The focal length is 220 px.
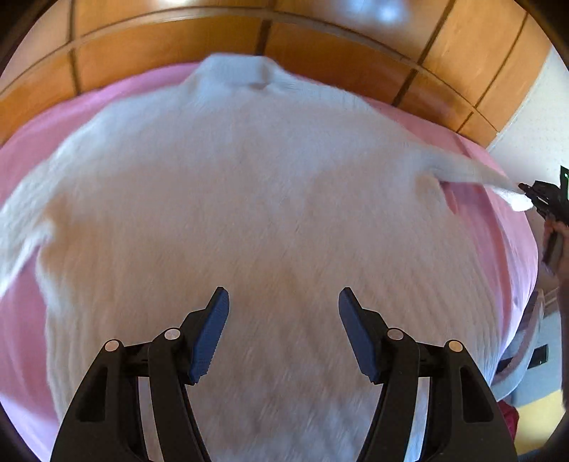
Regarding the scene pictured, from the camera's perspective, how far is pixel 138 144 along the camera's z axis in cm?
14.9

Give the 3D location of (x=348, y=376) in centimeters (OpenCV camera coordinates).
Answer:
(3.6, 8.0, 10.2)

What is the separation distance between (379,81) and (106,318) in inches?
24.81

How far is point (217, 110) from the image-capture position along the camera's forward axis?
0.608 ft

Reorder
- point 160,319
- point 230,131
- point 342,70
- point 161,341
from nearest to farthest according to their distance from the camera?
point 161,341
point 160,319
point 230,131
point 342,70

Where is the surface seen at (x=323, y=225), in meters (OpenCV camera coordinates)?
(0.026, -0.007, 0.152)

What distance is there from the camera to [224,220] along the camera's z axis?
0.452 ft

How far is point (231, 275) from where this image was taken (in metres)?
0.121

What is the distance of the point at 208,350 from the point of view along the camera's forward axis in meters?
0.076

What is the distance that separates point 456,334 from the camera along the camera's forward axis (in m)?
0.129

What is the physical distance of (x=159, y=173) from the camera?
0.144 m

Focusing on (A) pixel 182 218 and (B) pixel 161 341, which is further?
(A) pixel 182 218

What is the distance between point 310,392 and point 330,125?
240mm

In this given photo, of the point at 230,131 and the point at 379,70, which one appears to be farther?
the point at 379,70

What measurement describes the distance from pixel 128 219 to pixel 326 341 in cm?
14.9

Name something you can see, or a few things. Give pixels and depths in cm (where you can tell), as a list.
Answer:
- pink sheet [89, 105]
- orange wooden panelled wall [320, 50]: 32.5 cm
- white knitted sweater [249, 199]: 15.0 cm

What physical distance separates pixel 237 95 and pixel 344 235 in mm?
188

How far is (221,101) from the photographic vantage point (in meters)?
0.192
